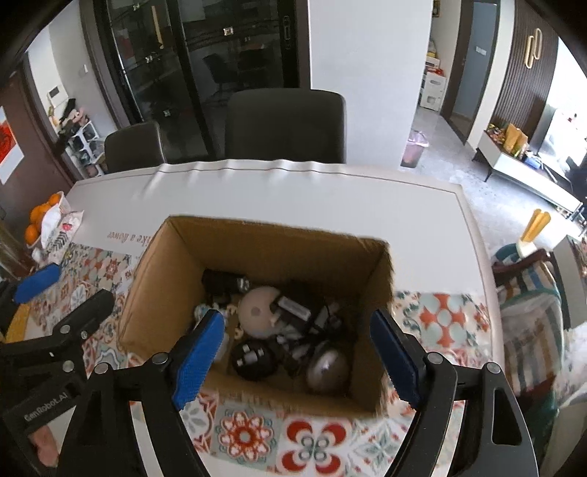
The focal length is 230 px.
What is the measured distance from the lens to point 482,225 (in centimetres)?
128.2

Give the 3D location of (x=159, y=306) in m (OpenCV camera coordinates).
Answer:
(-0.156, 0.062, 0.218)

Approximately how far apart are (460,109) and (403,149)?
7.801ft

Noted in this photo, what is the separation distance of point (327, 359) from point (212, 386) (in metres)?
0.15

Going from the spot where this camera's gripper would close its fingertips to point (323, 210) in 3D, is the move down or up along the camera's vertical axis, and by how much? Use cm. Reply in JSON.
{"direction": "up", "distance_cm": 11.6}

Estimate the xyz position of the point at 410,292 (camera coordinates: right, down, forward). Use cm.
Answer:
(17.7, 6.3, 31.8)

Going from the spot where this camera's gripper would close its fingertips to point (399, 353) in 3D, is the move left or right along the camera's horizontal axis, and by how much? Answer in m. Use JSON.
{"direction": "right", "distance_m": 0.040}

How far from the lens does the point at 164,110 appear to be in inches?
50.21

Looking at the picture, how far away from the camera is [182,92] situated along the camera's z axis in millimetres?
1132

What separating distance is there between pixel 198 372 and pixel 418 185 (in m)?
0.53

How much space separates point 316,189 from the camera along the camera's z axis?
0.45m

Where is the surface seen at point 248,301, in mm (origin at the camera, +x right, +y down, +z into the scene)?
(-63, 64, 290)

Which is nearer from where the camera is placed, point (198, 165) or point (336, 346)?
point (336, 346)

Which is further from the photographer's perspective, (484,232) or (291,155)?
(484,232)

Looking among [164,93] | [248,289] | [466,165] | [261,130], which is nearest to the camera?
[248,289]

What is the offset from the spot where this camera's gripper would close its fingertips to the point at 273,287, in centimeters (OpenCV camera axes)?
(-3.4, 1.2, 18.0)

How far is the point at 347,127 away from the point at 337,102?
0.76 metres

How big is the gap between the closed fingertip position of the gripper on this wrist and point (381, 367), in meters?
0.08

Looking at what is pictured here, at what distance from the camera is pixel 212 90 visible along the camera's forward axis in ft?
3.67

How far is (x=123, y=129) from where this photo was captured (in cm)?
53.5

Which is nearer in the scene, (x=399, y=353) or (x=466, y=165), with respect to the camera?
(x=399, y=353)

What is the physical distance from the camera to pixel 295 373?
0.26 m

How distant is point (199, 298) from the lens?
1.010 ft

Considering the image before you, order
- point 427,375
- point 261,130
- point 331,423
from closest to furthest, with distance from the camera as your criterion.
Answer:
point 427,375 → point 331,423 → point 261,130

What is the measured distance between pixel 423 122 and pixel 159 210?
2.98 meters

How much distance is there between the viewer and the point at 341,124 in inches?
21.64

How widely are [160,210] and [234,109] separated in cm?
38.8
